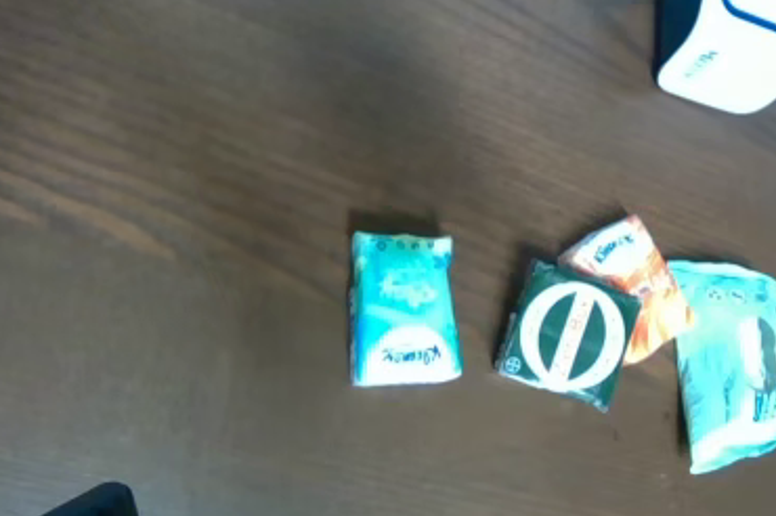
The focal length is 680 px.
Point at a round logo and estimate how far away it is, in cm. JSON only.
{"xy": [569, 332], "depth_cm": 35.8}
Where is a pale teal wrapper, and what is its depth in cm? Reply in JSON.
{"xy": [735, 359], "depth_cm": 38.9}
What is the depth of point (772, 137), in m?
0.49
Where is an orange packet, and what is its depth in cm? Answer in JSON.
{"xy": [619, 263], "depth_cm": 38.8}
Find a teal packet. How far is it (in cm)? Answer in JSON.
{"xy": [403, 307], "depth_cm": 33.1}
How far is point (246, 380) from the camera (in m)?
0.33
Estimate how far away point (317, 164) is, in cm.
36.8
